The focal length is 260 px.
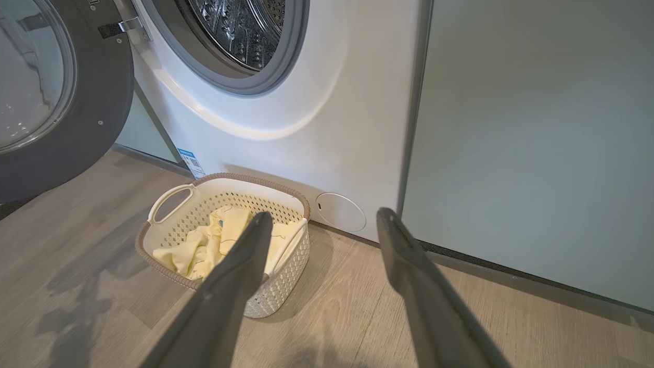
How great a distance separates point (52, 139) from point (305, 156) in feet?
1.41

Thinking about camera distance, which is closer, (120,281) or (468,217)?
(468,217)

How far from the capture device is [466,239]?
0.41 metres

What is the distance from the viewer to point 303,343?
427 millimetres

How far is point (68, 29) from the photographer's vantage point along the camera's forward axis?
37.0cm

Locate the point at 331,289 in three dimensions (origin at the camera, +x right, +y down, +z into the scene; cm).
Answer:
(0.7, 20.6, 49.7)

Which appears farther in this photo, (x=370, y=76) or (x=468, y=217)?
(x=468, y=217)

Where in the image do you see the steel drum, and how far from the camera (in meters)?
[243, 24], 0.408 meters

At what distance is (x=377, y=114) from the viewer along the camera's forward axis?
336 millimetres

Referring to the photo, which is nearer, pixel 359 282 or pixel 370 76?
pixel 370 76

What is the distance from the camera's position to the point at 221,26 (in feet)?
1.41

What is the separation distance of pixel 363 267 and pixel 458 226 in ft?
0.69

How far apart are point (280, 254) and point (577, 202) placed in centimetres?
38.2

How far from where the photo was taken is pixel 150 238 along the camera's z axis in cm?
46.4

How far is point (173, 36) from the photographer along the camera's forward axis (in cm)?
44.1

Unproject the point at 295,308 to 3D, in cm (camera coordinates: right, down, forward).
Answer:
(-5.9, 23.4, 47.3)

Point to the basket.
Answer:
(253, 181)

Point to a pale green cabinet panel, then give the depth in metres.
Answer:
(539,127), 0.261 metres

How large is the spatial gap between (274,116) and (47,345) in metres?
0.65

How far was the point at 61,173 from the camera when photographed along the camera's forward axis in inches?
17.25
